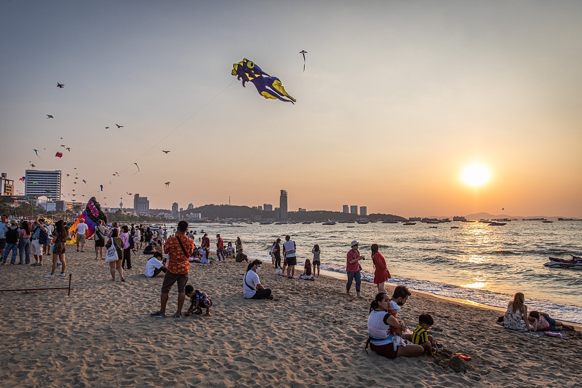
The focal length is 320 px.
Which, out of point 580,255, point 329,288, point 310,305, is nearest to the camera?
point 310,305

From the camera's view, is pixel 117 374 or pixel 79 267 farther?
pixel 79 267

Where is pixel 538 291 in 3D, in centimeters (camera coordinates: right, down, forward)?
(1035, 409, 1337)

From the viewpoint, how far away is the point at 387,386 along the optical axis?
4.01 meters

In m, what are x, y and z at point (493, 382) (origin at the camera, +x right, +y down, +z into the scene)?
(2.74, 2.54, 4.32)

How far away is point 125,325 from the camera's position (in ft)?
18.3

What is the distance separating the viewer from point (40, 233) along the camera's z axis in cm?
1174

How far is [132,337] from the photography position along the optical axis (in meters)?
5.07

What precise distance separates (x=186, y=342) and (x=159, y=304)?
93.0 inches

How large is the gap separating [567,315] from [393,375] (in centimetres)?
858

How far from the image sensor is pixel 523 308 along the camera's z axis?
6.88m

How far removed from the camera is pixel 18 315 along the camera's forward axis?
571 centimetres

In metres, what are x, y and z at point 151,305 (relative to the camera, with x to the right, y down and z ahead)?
(-3.01, 2.41, 6.88)

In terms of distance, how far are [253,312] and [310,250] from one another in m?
24.9

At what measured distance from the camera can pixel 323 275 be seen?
14.7 metres

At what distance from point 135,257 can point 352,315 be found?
42.4 feet

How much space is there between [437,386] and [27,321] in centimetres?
649

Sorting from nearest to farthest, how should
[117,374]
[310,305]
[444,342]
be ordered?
[117,374] < [444,342] < [310,305]

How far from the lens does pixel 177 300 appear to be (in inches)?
296

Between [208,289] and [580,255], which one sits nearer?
[208,289]

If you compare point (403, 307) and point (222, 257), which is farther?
point (222, 257)

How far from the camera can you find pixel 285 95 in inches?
360

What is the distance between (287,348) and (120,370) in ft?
7.74
